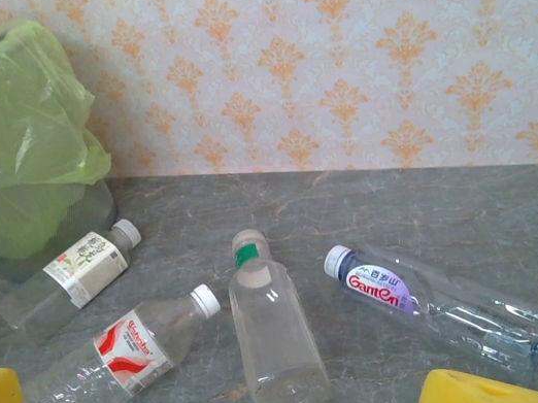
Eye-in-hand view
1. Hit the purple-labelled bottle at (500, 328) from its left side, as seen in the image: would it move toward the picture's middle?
No
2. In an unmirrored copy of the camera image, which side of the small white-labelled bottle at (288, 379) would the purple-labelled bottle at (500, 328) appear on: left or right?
Right
